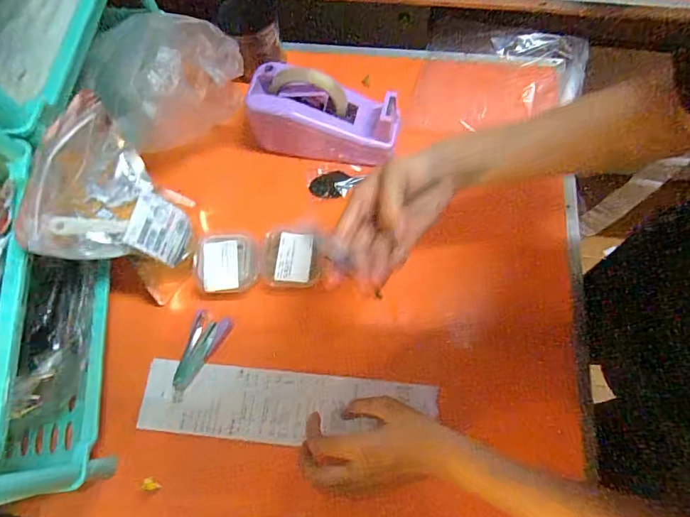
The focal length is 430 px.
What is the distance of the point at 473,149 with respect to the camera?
15.36 inches

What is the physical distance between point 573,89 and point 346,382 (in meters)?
0.490

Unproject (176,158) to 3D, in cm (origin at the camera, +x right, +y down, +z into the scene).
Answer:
(-22.8, -13.5, 58.4)

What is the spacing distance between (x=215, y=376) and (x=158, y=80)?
0.338 metres

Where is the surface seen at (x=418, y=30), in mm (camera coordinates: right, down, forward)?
(105, -326, 616)

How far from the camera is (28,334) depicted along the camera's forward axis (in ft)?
1.363

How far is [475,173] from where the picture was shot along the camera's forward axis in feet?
1.277

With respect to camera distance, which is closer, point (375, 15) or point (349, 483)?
point (349, 483)

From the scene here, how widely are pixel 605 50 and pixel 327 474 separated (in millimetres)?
608

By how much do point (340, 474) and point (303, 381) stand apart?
12.0cm

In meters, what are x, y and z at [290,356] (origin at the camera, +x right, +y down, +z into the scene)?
(-0.064, 0.115, 0.510)

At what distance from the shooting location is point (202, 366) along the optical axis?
1.680 ft

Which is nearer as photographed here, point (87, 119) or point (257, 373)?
point (87, 119)

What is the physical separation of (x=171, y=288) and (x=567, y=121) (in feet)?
1.533

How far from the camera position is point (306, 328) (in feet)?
1.689

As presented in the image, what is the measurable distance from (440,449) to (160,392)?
0.318 meters

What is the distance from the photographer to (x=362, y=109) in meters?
0.546

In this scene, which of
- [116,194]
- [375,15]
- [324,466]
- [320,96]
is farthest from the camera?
[375,15]

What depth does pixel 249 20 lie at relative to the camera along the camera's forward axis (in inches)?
23.85

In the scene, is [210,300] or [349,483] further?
[210,300]

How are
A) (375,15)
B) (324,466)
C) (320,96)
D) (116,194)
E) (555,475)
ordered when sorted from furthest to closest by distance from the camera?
(375,15) → (320,96) → (116,194) → (324,466) → (555,475)

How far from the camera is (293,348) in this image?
1.679ft

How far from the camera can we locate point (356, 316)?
0.520 meters
